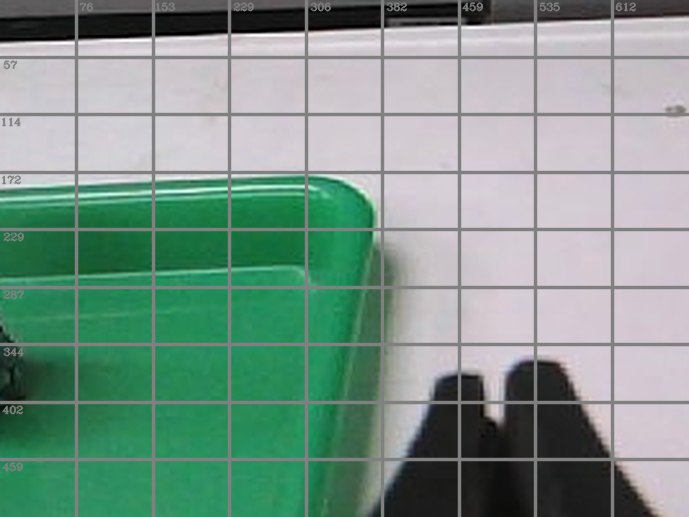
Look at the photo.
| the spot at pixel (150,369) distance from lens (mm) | 416 |
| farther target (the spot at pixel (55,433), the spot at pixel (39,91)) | spot at pixel (39,91) |
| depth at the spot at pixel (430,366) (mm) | 397 |
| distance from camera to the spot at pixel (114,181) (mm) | 516 |
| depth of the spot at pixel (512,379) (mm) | 110 |
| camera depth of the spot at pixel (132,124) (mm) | 554 |
